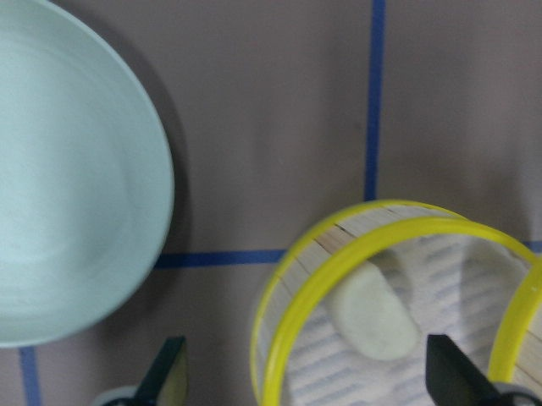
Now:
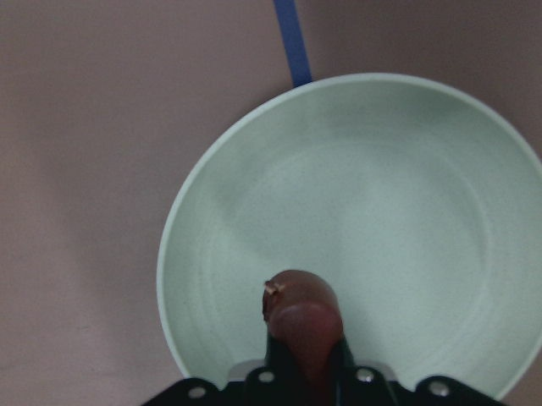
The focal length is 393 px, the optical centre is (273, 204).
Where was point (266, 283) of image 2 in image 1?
out of view
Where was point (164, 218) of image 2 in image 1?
out of view
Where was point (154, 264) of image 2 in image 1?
out of view
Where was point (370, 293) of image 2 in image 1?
[20, 197]
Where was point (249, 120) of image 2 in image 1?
out of view
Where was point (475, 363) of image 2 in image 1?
[101, 278]
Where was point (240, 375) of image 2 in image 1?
out of view
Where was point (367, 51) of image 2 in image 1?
out of view
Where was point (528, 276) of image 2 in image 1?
[149, 207]
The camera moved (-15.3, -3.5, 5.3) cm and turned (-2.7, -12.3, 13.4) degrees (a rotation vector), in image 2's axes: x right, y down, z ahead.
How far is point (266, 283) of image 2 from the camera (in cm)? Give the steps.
Match in image 1: out of view, so can't triangulate
Depth ≈ 15.7 cm
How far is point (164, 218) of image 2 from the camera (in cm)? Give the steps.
Match in image 1: out of view, so can't triangulate
Depth ≈ 21.0 cm
